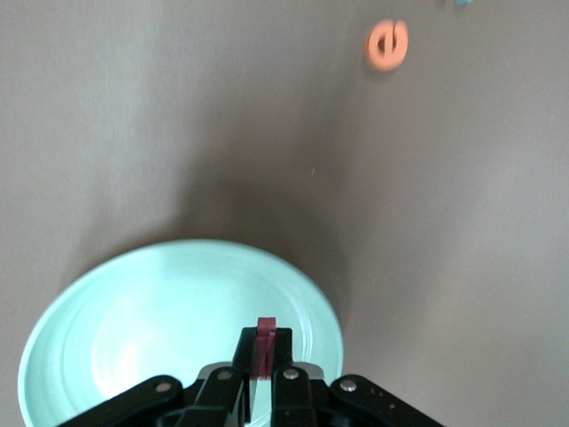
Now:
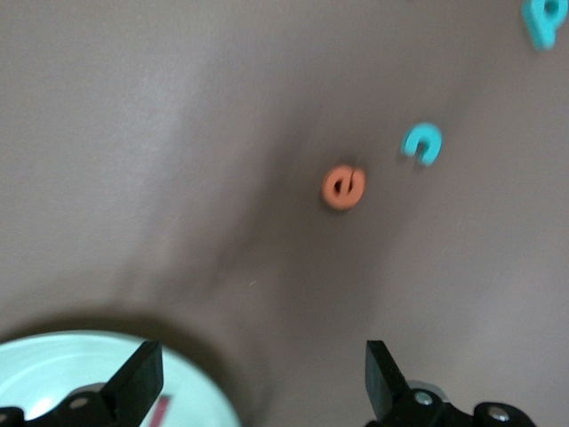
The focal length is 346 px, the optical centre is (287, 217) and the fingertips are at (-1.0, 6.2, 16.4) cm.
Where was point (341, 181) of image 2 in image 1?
[384, 39]
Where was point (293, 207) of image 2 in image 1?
[340, 80]
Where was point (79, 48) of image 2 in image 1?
out of view
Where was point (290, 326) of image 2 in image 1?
[360, 206]
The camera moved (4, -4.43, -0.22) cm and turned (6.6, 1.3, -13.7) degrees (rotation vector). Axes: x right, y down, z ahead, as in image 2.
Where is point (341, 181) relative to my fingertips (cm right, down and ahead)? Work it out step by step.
Same point in image 1: (384, 39)
Lens distortion: small
With the camera's turn undone = (384, 39) rotated by (-6.6, -1.3, 13.7) degrees = (404, 113)
Shift in y = 113 − 181 = -68 px
Pixels from centre = 113 − 217 = -104 px
Depth = (focal length × move down − pixels from centre × move ahead) / shift = (346 × (-4.43) − (-104) × (-0.22)) / (-68) = (-1532.78 − 22.88) / (-68) = -1555.66 / (-68) = 22.9 cm
Right of the camera = (x − centre x) × depth / focal length = (341 − 287) × 22.9 / 346 = 3.6 cm
Down from the camera = (y − centre y) × depth / focal length = (181 − 217) × 22.9 / 346 = -2.4 cm
From the fingertips = (right, down, depth) − fingertips = (3.6, -2.4, 22.9) − (-1.0, 6.2, 16.4) = (4.6, -8.6, 6.5) cm
Between the fingers? no
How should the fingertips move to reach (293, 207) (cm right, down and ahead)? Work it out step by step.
Same point in image 1: (340, 80)
Lens distortion: small
With the camera's turn undone = (340, 80) rotated by (-6.6, -1.3, 13.7) degrees = (355, 139)
Shift in y = 139 − 207 = -68 px
Pixels from centre = 139 − 217 = -78 px
Depth = (focal length × move down − pixels from centre × move ahead) / shift = (346 × (-4.43) − (-78) × (-0.22)) / (-68) = (-1532.78 − 17.16) / (-68) = -1549.94 / (-68) = 22.8 cm
Right of the camera = (x − centre x) × depth / focal length = (293 − 287) × 22.8 / 346 = 0.4 cm
Down from the camera = (y − centre y) × depth / focal length = (207 − 217) × 22.8 / 346 = -0.7 cm
From the fingertips = (right, down, depth) − fingertips = (0.4, -0.7, 22.8) − (-1.0, 6.2, 16.4) = (1.4, -6.9, 6.4) cm
Between the fingers? no
